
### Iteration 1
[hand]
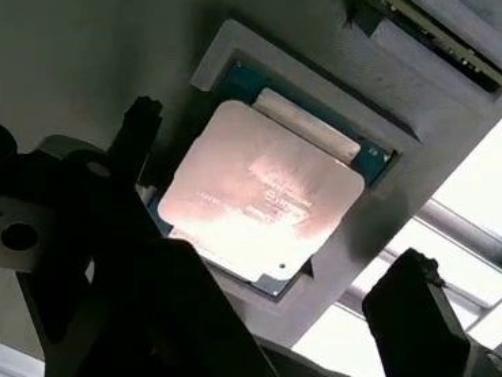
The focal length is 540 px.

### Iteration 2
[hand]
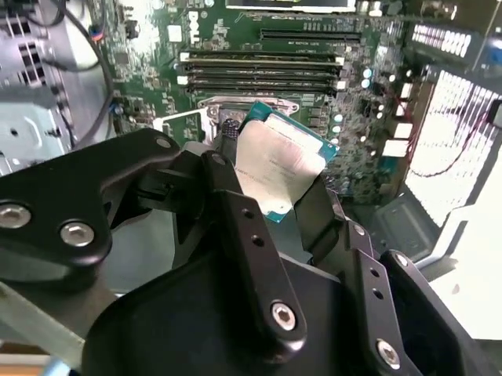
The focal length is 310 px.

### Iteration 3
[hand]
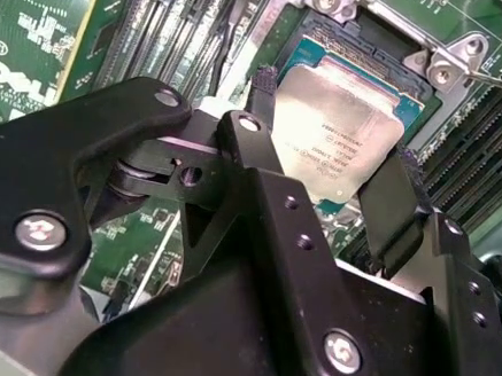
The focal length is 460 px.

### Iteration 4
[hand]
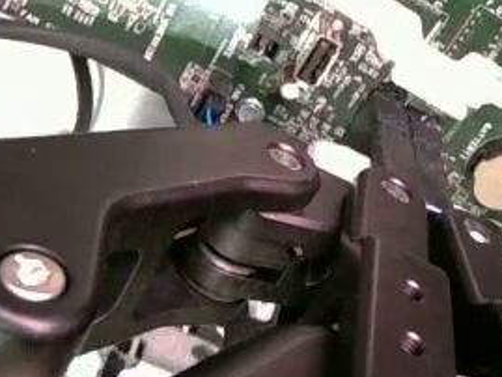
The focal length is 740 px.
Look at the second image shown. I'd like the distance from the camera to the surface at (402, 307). ~9.9 centimetres
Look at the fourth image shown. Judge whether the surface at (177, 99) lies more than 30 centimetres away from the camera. no
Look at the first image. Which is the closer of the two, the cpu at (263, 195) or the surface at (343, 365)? the cpu at (263, 195)
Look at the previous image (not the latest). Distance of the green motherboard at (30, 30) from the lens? ~16.0 centimetres
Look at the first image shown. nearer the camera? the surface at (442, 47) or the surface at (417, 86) the surface at (442, 47)
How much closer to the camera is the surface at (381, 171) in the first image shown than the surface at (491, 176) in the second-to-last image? 3.2 centimetres
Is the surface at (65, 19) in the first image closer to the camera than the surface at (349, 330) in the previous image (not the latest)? no
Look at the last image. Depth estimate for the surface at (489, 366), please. ~9.4 centimetres
